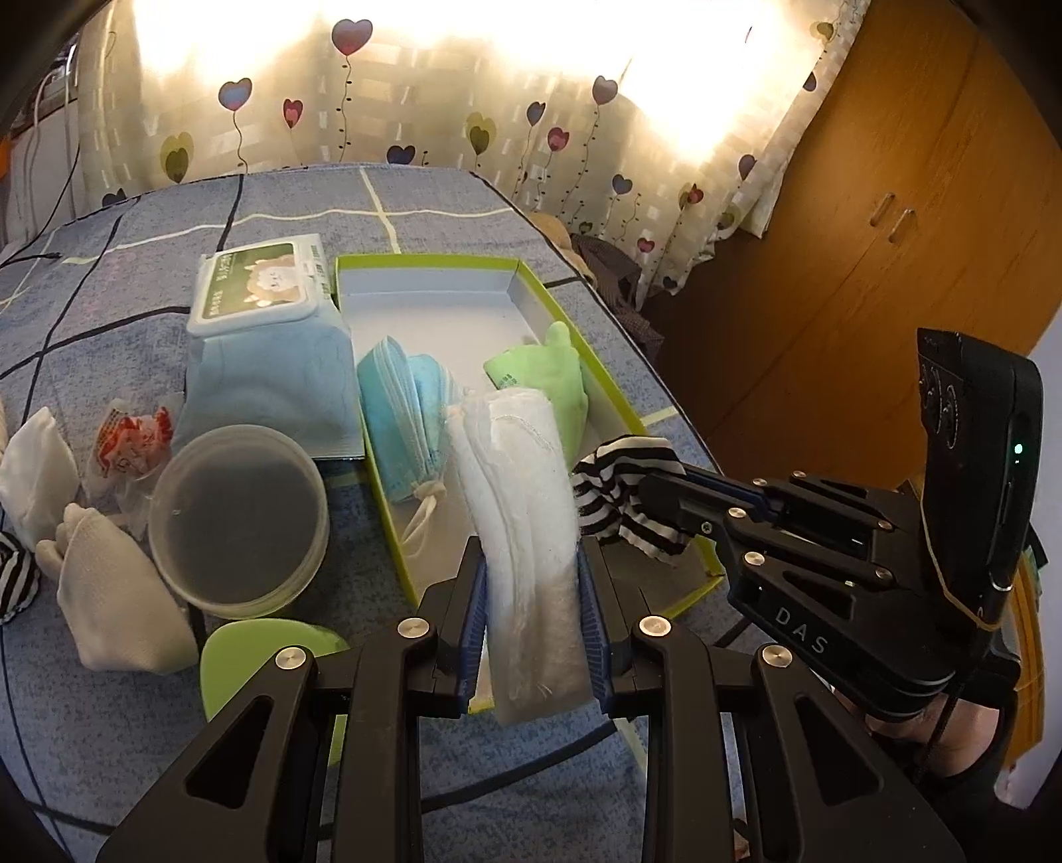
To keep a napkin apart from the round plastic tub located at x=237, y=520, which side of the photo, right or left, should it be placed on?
right

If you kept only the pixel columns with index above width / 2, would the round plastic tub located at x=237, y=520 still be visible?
no

